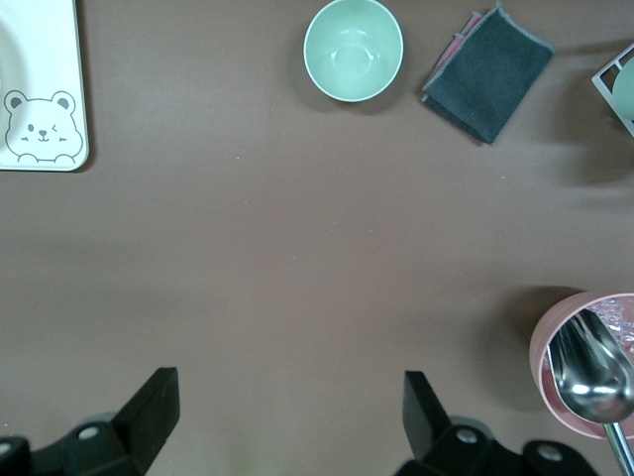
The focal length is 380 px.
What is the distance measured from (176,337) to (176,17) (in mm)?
462

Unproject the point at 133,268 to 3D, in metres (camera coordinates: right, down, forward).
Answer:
(-0.284, 0.044, 0.581)

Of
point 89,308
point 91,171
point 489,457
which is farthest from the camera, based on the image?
point 89,308

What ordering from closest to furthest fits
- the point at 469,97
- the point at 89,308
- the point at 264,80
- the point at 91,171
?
the point at 469,97, the point at 264,80, the point at 91,171, the point at 89,308

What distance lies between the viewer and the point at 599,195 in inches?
20.47

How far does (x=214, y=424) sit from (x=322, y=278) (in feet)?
1.008

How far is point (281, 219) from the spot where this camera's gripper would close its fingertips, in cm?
40.1

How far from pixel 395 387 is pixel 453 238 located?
0.245 metres

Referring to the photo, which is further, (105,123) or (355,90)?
(105,123)

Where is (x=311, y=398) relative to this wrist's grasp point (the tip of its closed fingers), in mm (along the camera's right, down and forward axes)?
(-2, 190, 438)

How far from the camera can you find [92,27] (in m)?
0.521

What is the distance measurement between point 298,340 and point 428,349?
7.72 inches

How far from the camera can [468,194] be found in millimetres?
531

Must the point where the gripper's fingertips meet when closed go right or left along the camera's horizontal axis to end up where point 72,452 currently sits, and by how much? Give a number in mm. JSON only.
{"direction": "left", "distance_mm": 53}

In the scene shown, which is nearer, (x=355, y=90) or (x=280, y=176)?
(x=355, y=90)

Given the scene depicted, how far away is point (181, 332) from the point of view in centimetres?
59.5

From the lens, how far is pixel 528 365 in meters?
0.570

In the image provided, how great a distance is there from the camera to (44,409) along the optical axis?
0.636 meters

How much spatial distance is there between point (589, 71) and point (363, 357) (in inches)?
19.58

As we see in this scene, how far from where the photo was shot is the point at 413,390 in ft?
0.431

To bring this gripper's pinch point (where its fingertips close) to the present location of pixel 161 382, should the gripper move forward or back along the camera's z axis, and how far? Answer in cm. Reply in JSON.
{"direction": "back", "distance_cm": 2.8}

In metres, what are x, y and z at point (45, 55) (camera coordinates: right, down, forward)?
(-0.383, -0.257, 0.530)

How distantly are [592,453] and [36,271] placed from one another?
0.907 metres

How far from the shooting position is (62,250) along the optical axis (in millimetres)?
583

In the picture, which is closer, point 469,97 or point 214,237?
point 469,97

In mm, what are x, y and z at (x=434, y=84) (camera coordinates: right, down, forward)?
(146, -196, 484)

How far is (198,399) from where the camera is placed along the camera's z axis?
61.5 centimetres
